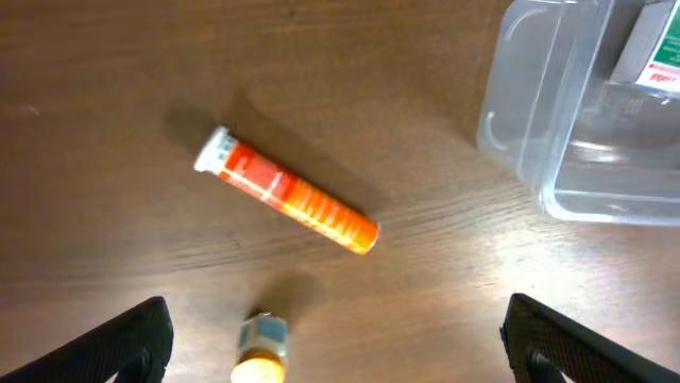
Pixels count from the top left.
Which direction, left or right, do you sweep the orange tube to get it farther from the gripper, as the camera sees it?
Left.
If this image were split down the middle into two tiles, which tile would hold the part of the container at (581,132), right or left?
Right.
If grasping right here misses the orange tube, should the retry be further to the right or left in the camera view?
Left.
